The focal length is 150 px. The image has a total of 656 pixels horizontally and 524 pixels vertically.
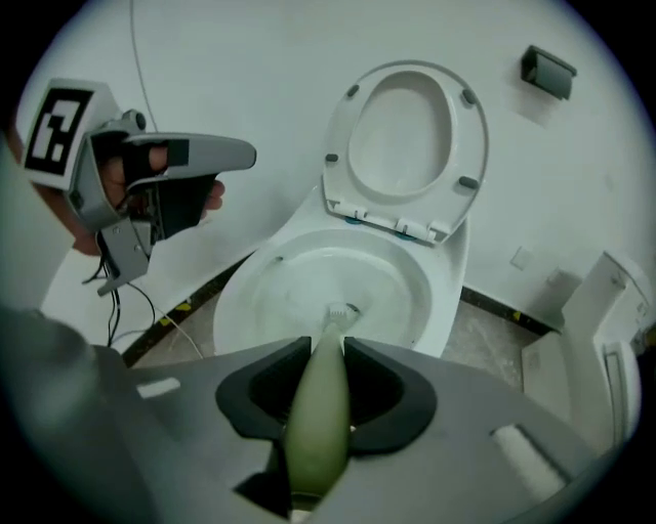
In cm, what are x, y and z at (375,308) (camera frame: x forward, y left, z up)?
(35.2, -11.6, -11.1)

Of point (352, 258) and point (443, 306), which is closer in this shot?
point (443, 306)

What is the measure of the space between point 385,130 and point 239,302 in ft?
1.58

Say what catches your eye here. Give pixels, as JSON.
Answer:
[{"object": "brush handle", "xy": [317, 408]}]

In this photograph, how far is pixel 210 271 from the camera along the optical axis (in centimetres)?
67.9

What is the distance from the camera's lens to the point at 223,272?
712 millimetres

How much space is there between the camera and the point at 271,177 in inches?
30.74

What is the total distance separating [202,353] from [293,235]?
64.6 cm

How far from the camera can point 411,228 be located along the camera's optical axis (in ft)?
1.01

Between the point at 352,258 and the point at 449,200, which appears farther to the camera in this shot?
the point at 352,258

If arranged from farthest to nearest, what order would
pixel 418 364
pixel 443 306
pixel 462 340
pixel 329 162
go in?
pixel 462 340 → pixel 329 162 → pixel 443 306 → pixel 418 364

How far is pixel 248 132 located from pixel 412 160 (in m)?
0.74

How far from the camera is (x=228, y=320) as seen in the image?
220mm

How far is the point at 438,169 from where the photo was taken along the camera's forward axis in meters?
0.25

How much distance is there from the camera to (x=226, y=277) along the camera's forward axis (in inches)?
28.67

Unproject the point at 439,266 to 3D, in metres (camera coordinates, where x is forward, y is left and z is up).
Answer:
(0.267, -0.221, -0.009)

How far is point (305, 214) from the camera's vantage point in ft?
1.33

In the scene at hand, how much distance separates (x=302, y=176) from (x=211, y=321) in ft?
3.03
